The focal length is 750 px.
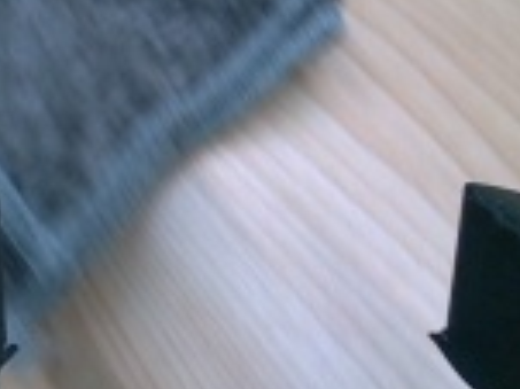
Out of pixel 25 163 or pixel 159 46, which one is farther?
pixel 159 46

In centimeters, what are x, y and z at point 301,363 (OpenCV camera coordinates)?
(0.8, 3.7, 16.5)

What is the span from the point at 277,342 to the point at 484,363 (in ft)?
0.241

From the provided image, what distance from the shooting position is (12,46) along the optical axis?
0.174 metres

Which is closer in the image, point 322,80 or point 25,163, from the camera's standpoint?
point 25,163

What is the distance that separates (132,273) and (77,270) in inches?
0.48

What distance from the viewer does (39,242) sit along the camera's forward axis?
0.158 m

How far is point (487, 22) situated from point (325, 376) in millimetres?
123

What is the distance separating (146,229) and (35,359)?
3.9cm

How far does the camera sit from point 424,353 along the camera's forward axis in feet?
0.570

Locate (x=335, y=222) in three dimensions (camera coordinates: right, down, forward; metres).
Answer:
(0.017, 0.007, 0.184)

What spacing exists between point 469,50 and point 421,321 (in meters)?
0.087

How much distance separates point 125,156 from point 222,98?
31 mm

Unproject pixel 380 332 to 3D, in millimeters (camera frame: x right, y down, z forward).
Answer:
(26, 31, 173)

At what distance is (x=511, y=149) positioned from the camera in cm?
20.8

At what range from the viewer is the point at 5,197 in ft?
0.523

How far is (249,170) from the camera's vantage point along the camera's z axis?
18.5 cm

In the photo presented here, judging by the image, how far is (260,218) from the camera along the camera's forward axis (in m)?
0.180

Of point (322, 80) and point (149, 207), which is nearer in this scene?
point (149, 207)

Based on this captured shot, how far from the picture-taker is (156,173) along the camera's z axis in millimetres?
177

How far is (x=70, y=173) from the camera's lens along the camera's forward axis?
167 mm
